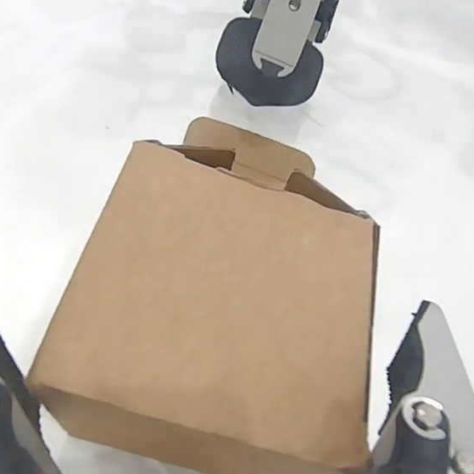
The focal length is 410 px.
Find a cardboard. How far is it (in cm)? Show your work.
Position in the image: (209, 332)
Opposite edges: (79, 259), (369, 342)
Span in pixels = sqrt((369 - 79)^2 + (342 - 259)^2) = 302 px
Real span: about 7.9 cm
Distance from the camera = focal length * real span / span in pixels = 410 * 7.9 / 302 = 10.7 cm
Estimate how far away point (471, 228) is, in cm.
25.4
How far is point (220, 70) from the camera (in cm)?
21.5
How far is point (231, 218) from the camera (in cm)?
11.5
